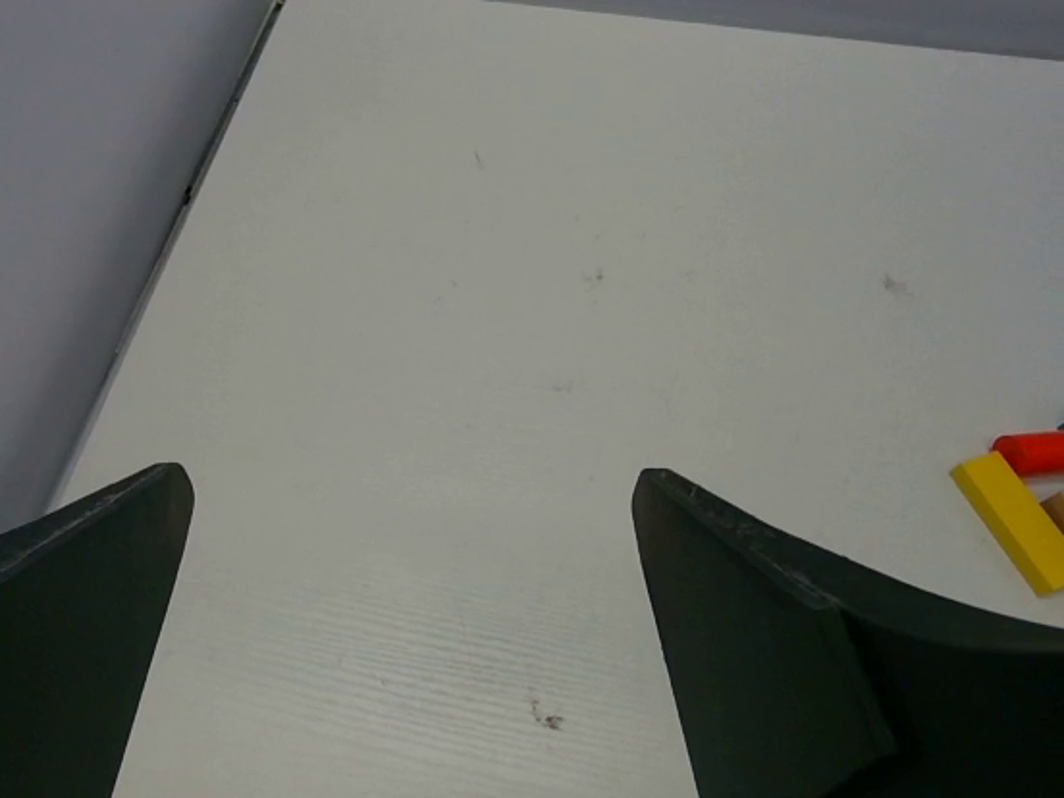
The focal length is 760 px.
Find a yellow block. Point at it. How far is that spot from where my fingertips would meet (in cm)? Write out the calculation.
Where the fingertips would meet: at (411, 482), depth ~ 14.9 cm
Yellow block: at (997, 494), depth ~ 40.2 cm
Ahead = object depth - fingertip depth = 40.2 - 14.9 = 25.3 cm
Right of the fingertips ~ 30.7 cm
Down from the fingertips ~ 3.6 cm
Straight-line distance = sqrt(ahead**2 + right**2 + down**2) = sqrt(25.3**2 + 30.7**2 + 3.6**2) = 39.9 cm
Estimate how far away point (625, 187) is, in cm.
53.3
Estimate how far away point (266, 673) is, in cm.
37.7
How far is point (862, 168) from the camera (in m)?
0.537
